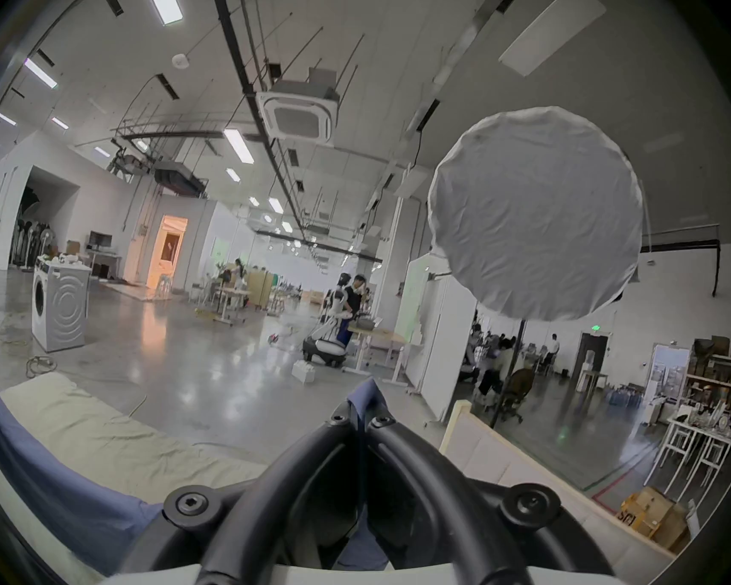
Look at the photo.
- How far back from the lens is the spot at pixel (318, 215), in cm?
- About 731.0 centimeters from the camera.
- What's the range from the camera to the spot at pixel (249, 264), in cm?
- Close to 665.9 centimeters.
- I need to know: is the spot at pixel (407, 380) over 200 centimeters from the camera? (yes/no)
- Yes
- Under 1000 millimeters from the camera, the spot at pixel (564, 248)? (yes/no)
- Yes
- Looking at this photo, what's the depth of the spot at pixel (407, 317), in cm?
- Depth: 407.8 centimeters.
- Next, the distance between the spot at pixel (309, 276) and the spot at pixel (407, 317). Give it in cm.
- Roughly 397.8 centimeters.
